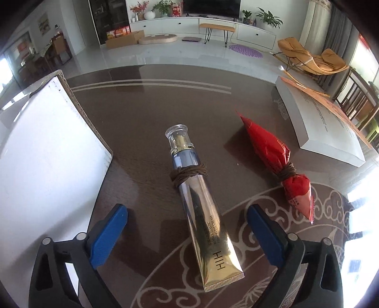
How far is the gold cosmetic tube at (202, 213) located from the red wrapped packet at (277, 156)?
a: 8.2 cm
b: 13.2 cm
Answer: a: 8.2 cm
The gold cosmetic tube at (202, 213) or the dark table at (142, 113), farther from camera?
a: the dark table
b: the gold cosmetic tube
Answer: a: the dark table
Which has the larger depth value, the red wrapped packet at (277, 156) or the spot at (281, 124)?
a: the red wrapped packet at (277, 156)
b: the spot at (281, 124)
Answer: b: the spot at (281, 124)
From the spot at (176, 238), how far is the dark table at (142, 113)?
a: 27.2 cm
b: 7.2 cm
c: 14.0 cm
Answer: c: 14.0 cm
